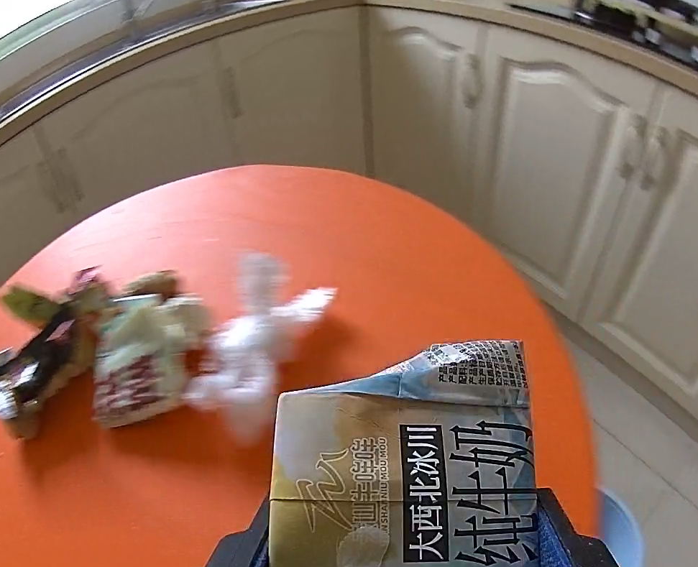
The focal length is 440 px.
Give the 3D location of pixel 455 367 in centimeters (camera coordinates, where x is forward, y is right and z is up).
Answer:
(10.4, 2.5, -2.0)

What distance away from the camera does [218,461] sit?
0.844ft

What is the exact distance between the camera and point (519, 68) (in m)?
0.872

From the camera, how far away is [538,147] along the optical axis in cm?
94.4

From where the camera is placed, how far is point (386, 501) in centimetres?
8.7

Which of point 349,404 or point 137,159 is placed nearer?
point 349,404

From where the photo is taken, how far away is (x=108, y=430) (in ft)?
0.919

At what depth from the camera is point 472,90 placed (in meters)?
1.009

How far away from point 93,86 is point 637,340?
137.6 cm

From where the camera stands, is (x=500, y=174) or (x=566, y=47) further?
(x=500, y=174)

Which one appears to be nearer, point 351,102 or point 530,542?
point 530,542

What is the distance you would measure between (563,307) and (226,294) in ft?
3.290

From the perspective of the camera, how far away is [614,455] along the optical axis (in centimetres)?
87.7

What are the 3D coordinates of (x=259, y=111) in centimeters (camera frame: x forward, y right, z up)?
(112.0, -24.1, 45.5)

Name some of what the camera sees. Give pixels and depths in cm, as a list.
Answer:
- orange worktop (122, 512): 23.7 cm
- crumpled white plastic wad (259, 339): 28.6 cm

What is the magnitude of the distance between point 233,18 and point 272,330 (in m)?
0.949

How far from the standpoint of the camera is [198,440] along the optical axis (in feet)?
0.882

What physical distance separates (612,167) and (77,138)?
112.2cm
